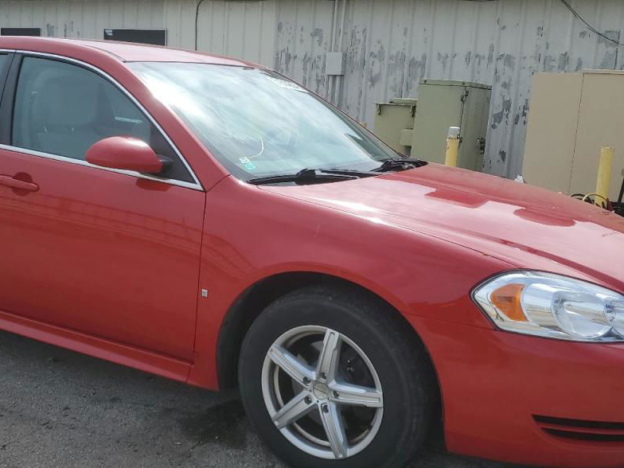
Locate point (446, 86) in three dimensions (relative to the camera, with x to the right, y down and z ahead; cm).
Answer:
(147, -162, 906)

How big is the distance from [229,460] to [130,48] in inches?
74.1

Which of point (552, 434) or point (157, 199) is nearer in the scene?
point (552, 434)

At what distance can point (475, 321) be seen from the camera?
2515 mm

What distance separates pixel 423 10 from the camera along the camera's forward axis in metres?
10.8

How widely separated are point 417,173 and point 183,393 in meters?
1.43

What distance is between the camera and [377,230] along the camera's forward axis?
106 inches

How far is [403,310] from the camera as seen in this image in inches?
102

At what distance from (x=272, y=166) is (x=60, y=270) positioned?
971 millimetres

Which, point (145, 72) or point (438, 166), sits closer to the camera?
point (145, 72)

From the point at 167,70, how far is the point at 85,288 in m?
1.02

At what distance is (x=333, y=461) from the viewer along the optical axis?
2.77 metres

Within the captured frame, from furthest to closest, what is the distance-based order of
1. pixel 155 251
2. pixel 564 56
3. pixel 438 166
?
pixel 564 56, pixel 438 166, pixel 155 251

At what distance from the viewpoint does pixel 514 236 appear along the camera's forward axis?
2.79m

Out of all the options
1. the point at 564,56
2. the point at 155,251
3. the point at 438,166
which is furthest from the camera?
the point at 564,56

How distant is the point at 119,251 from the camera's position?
3070mm

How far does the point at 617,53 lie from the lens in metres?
10.0

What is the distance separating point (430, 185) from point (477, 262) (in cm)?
83

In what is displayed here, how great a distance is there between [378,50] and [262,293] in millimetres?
8623

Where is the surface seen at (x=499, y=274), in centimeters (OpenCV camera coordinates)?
(57, 12, 254)

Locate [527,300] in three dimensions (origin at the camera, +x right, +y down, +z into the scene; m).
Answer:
(0.65, 0.20, 2.51)

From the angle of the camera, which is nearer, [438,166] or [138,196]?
[138,196]

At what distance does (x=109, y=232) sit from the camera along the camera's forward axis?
309 cm
